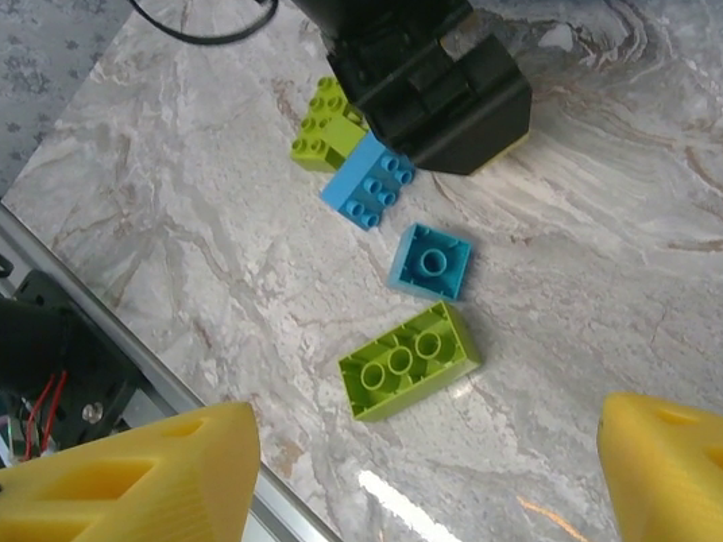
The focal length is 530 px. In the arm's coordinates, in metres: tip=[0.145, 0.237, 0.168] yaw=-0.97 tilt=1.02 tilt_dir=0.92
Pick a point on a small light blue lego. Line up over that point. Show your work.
Small light blue lego: pixel (432, 260)
Going straight down, the gripper lands at: (602, 466)
Gap right in the picture ~ -0.063 m
Gap up in the picture ~ 0.098 m
Picture right, in the arm's axes = (cos(yaw), sin(yaw)) = (cos(-0.97), sin(-0.97)) = (0.565, -0.825)
Picture up, in the arm's axes = (-sin(yaw), cos(yaw)) = (0.825, 0.565)
Move = gap right * picture right + gap up * picture up = -0.063 * (0.565, -0.825) + 0.098 * (0.825, 0.565) = (0.045, 0.107) m
New position = tip + move = (0.145, 0.237) + (0.045, 0.107) = (0.190, 0.344) m
Length of the move = sqrt(0.045**2 + 0.107**2) = 0.116 m
Lined up to begin with (within 0.02 m)? 0.116 >= 0.02, so no
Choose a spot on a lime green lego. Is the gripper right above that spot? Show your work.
Lime green lego: pixel (409, 362)
Going straight down, the gripper lands at: (602, 466)
Gap right in the picture ~ -0.081 m
Gap up in the picture ~ 0.050 m
Picture right, in the arm's axes = (cos(yaw), sin(yaw)) = (cos(-0.97), sin(-0.97)) = (0.565, -0.825)
Picture up, in the arm's axes = (-sin(yaw), cos(yaw)) = (0.825, 0.565)
Move = gap right * picture right + gap up * picture up = -0.081 * (0.565, -0.825) + 0.050 * (0.825, 0.565) = (-0.005, 0.095) m
New position = tip + move = (0.145, 0.237) + (-0.005, 0.095) = (0.140, 0.332) m
Length of the move = sqrt((-0.005)**2 + 0.095**2) = 0.095 m
Lined up (within 0.02 m)? 0.095 >= 0.02, so no
